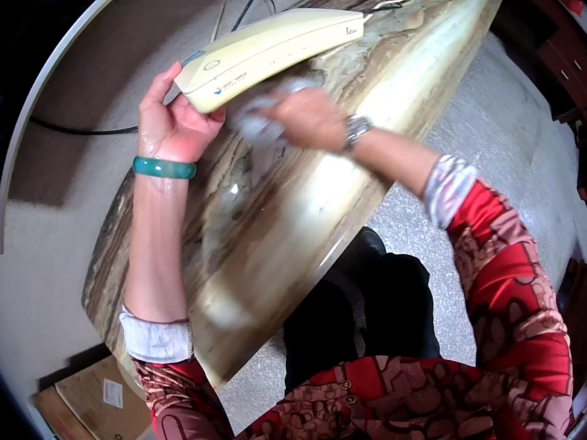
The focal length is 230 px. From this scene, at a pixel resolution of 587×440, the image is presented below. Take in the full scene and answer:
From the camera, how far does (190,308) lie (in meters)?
0.315

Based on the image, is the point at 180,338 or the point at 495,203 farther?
the point at 180,338

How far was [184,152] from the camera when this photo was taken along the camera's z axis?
177 millimetres

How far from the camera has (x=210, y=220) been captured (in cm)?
32.2

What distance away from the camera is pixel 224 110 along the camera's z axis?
0.209 meters

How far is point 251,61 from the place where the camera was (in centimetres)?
13.9

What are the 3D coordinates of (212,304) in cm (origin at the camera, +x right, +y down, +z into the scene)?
(-12.4, 12.8, 31.1)

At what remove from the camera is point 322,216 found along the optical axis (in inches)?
11.98

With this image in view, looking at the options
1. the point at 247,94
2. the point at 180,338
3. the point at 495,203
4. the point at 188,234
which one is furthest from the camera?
the point at 188,234

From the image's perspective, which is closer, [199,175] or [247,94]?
[247,94]

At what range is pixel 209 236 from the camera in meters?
0.321

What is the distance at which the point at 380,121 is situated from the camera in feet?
0.984

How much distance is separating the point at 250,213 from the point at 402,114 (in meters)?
0.279

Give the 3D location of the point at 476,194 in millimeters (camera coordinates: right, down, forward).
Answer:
(178, -25, 166)

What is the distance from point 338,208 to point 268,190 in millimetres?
99

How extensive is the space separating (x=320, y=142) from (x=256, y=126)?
0.101 meters

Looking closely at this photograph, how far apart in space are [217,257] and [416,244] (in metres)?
0.652

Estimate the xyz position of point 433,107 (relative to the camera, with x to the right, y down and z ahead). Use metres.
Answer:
(0.231, -0.191, 0.292)

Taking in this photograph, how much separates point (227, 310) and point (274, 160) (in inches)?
9.02

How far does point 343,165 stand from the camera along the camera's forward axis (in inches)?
11.97

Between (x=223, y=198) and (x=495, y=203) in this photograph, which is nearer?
(x=495, y=203)

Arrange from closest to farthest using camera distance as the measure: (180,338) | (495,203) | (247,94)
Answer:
(495,203), (180,338), (247,94)

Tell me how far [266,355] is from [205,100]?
83.0cm
